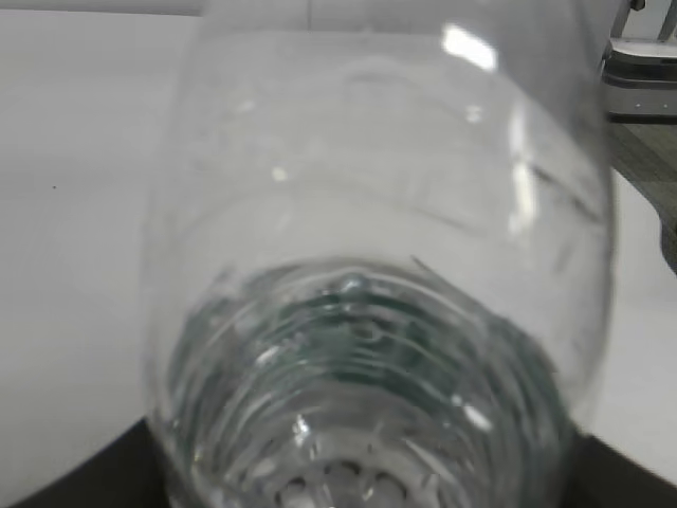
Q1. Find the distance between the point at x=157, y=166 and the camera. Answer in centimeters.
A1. 31.2 cm

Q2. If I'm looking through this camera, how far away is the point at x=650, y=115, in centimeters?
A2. 226.0 cm

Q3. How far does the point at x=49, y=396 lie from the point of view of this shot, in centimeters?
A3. 18.1 cm

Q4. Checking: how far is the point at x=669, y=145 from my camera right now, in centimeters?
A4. 204.1 cm

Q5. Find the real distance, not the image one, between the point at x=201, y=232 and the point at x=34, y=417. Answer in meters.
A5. 0.110 m

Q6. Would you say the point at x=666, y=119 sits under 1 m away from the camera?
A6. no

